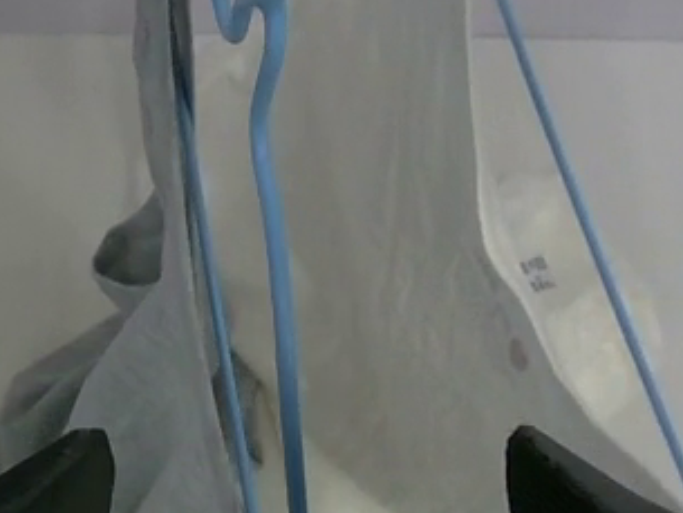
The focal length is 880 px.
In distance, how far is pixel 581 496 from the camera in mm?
109

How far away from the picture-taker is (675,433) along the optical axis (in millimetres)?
595

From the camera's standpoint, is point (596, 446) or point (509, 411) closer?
point (596, 446)

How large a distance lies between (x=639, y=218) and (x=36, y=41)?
0.46m

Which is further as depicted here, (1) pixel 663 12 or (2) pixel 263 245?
(1) pixel 663 12

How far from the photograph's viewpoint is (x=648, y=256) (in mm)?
656

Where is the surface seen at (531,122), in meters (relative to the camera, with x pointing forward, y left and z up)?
(0.683, -0.143, 0.100)

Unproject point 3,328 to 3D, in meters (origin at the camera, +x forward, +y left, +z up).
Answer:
(0.542, 0.215, -0.045)

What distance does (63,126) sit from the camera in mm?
606

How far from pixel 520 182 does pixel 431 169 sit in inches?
9.63

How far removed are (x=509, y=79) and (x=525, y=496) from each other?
593mm

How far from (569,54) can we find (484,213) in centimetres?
42.6

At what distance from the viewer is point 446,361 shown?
394mm

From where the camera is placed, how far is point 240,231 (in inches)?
20.99

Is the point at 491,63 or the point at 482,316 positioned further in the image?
the point at 491,63

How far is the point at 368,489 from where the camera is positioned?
52.8 centimetres

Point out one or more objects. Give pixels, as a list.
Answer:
- blue wire (287, 364)

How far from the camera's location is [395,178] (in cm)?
40.2
